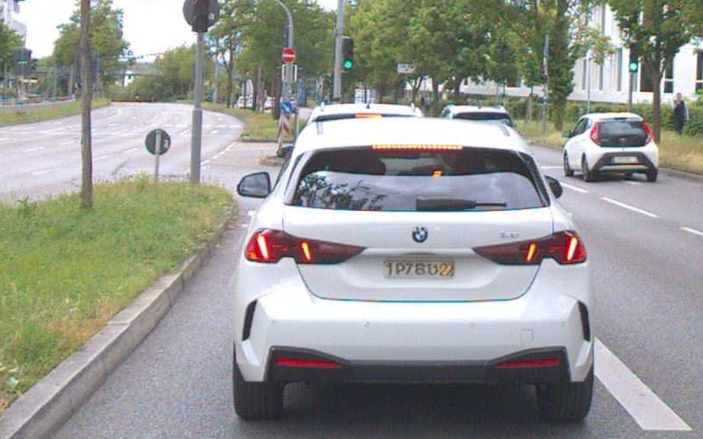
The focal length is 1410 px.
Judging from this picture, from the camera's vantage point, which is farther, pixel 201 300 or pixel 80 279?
pixel 201 300

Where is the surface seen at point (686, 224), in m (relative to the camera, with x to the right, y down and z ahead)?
(4.69, 0.07, 19.65)

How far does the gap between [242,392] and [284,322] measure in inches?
58.6

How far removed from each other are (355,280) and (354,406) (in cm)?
54

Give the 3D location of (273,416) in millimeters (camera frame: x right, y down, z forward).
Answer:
(-347, 836, 6402)

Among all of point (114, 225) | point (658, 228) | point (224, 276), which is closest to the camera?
point (224, 276)

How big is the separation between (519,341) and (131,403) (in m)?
2.26

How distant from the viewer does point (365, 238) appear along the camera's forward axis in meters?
6.47

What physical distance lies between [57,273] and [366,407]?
4578mm

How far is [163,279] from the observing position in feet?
38.0

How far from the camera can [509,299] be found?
6508 mm

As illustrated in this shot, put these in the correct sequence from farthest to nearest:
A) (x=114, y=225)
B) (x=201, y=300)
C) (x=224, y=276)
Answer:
(x=114, y=225) → (x=224, y=276) → (x=201, y=300)

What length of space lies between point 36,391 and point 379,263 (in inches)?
74.2

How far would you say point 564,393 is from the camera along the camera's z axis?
6.86m

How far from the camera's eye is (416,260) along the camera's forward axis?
657 centimetres

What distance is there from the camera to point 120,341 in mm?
8654

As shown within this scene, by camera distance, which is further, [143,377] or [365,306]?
[143,377]

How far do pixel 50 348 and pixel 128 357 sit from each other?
0.76m

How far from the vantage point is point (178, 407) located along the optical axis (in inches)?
291

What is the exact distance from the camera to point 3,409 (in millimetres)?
6511

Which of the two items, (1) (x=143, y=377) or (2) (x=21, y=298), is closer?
(1) (x=143, y=377)

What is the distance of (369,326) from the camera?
21.2 ft

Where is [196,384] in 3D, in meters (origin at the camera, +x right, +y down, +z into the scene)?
(-0.87, 0.88, 8.08)
